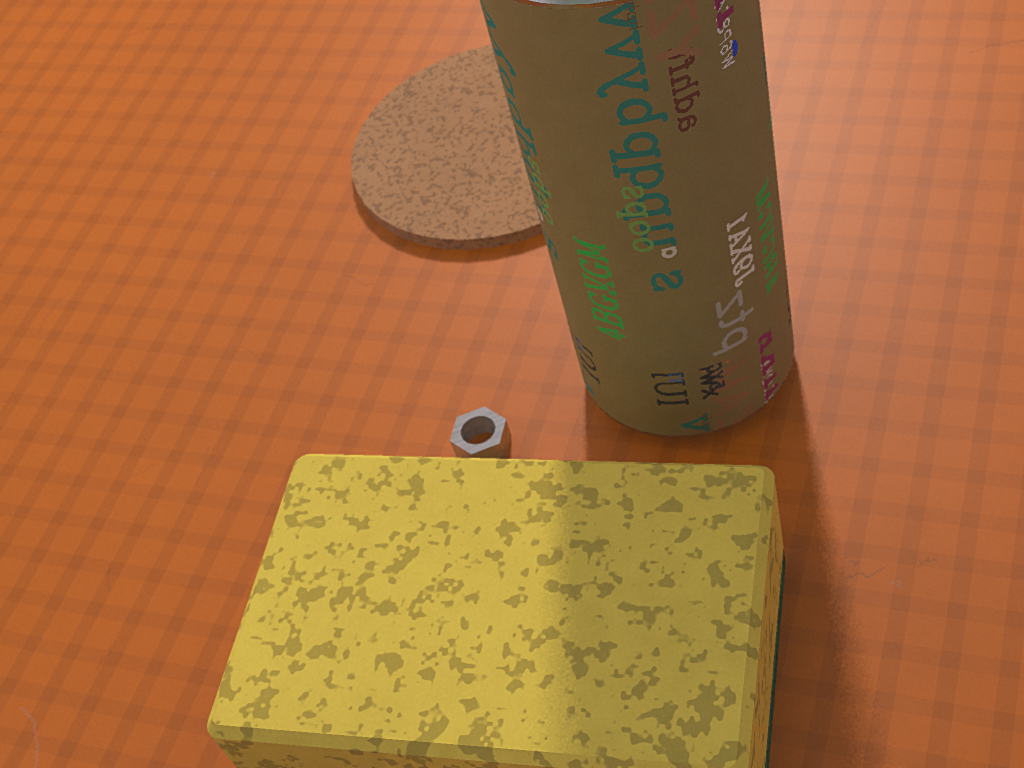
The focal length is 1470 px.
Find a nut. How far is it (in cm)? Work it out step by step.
Pixel: (479, 426)
Opposite edges: (453, 431), (510, 433)
Size in pixels = sqrt((510 - 453)**2 + (433 - 431)**2) = 57 px
Actual size ~ 1.4 cm
Distance = focal length * actual size / size in pixels = 1470 * 1.4 / 57 = 36.1 cm
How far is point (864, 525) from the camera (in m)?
0.329
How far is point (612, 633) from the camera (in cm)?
28.5
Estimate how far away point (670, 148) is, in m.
0.282
